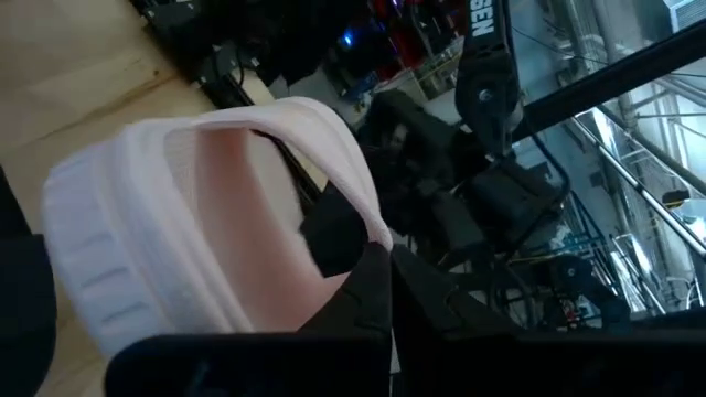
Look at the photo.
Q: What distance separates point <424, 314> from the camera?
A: 7 centimeters
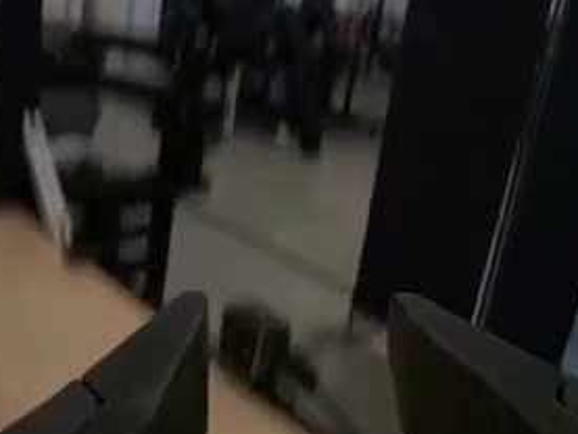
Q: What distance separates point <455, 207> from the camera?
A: 230 centimeters
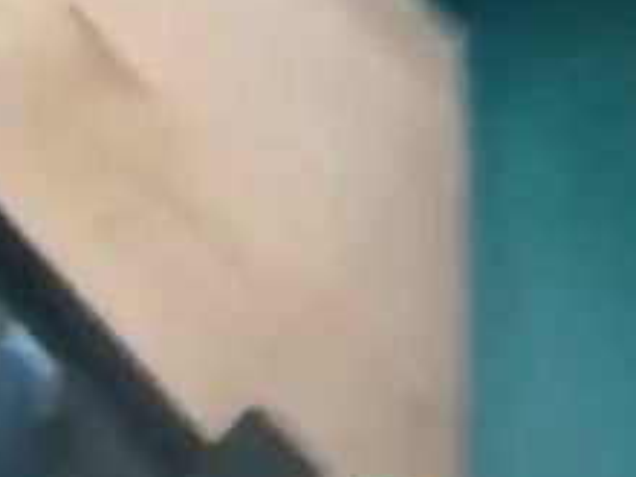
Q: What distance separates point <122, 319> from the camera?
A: 26 centimeters
